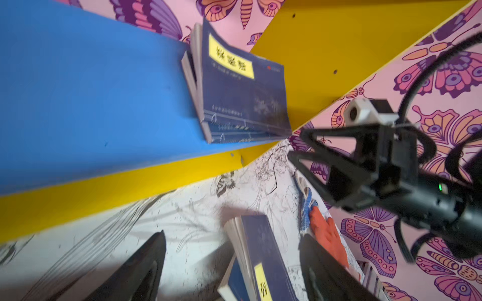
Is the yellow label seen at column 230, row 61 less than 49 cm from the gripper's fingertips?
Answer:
Yes
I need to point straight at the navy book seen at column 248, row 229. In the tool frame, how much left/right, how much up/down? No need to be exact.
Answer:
3 cm to the right and 18 cm down
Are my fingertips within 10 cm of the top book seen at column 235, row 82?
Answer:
No
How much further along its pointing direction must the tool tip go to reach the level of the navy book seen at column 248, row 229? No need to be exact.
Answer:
15 cm
